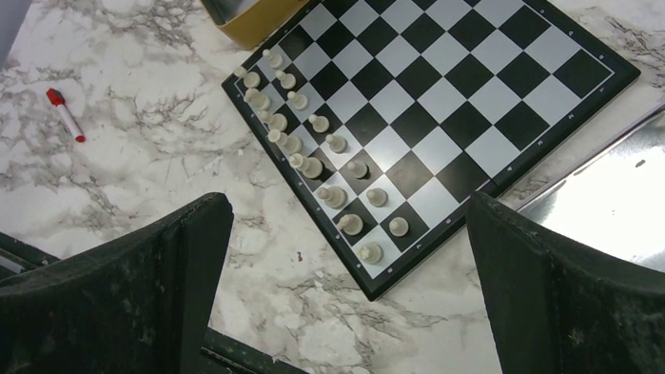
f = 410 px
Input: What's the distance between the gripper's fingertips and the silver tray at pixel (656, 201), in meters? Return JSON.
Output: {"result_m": 0.273}
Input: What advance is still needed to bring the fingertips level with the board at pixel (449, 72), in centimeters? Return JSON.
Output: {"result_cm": 20.8}
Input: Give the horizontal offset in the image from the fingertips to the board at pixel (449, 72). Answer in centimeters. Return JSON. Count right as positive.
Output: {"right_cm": 8.5}
